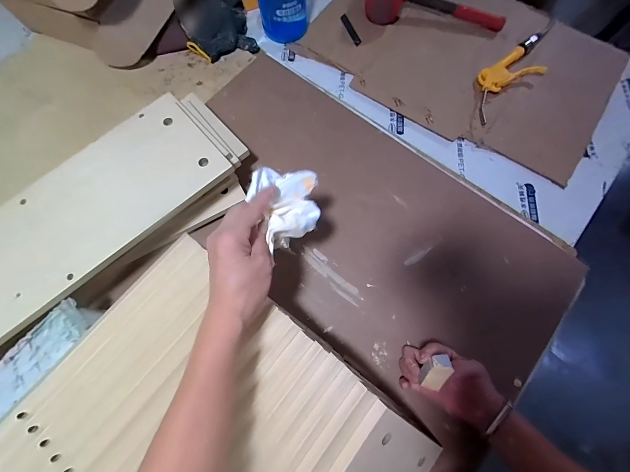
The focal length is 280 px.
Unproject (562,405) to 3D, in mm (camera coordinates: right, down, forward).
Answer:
(1235, 849, 1380)

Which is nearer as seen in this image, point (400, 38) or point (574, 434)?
point (400, 38)

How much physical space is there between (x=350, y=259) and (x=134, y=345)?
32.3 cm

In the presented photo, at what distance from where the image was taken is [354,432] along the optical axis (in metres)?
0.30

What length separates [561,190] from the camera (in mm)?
534

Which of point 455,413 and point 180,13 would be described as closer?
point 455,413

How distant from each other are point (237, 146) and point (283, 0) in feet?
1.12

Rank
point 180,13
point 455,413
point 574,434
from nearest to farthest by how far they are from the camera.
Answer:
point 455,413 → point 180,13 → point 574,434

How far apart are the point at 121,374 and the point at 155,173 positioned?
27.0 cm

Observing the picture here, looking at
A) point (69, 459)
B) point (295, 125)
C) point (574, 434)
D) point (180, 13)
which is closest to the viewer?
point (69, 459)

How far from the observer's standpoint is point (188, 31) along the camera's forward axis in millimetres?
623

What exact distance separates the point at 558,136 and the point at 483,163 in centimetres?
20.6

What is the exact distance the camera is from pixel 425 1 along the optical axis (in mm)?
645

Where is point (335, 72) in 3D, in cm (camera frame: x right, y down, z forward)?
(4.5, -36.6, 61.6)

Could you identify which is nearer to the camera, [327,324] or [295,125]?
[327,324]

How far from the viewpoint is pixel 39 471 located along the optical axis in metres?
0.28

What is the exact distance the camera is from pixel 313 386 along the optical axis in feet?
1.03

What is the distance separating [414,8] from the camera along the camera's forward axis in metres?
0.66

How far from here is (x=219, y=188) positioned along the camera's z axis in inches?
18.52

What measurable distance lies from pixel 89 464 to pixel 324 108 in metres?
0.61

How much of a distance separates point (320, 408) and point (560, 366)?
63.49 inches

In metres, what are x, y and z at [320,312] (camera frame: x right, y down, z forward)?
(0.009, 0.124, 0.450)

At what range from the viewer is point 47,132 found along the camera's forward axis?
537 millimetres
